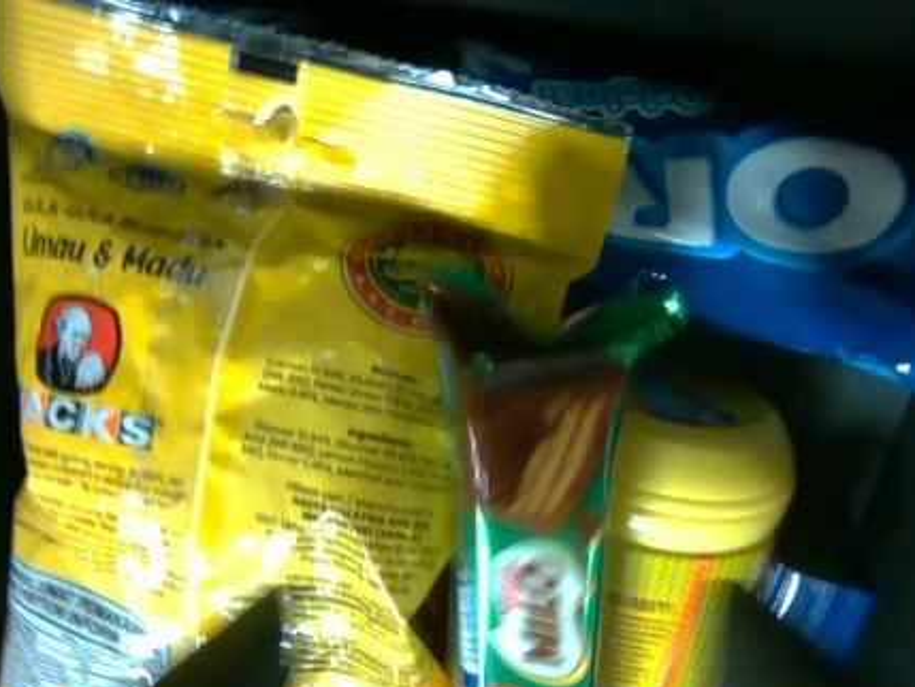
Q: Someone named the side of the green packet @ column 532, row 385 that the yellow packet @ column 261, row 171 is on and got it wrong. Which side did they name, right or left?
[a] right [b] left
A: [a]
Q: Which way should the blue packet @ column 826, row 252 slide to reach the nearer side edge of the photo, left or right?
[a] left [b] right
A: [b]
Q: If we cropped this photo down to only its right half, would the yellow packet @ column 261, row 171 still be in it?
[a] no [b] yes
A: [a]
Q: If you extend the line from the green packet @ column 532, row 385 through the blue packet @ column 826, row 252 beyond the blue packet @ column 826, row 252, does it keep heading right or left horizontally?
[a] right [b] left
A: [a]
